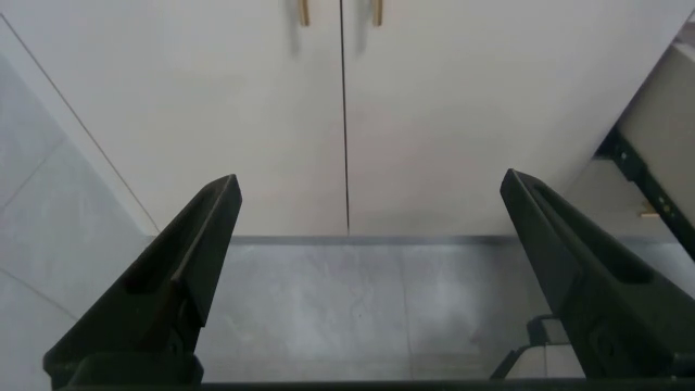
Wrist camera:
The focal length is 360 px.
**Question:** Please identify which of the surface at <653, 158> and the grey floor at pixel <358, 304> is nearest the camera. Format: JSON
**Answer:** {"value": "surface at <653, 158>"}

**Question:** Quick one: depth of the surface at <653, 185>? Answer in mm. Format: JSON
**Answer:** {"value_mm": 502}

**Question:** How much farther from the camera is the surface at <400, 315> than the surface at <452, 61>? Answer in mm. Format: JSON
**Answer:** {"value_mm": 332}

**Question:** Is the distance from the camera to the surface at <302, 150> greater than the distance to the surface at <305, 38>? Format: JSON
**Answer:** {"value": true}

**Question:** Guess how far the surface at <672, 49> is from the lens. Answer in mm. Format: JSON
**Answer:** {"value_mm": 460}

**Question:** Calculate the distance from the grey floor at pixel <358, 304> to the surface at <653, 158>. Answer in mm. Format: JSON
**Answer:** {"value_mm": 598}

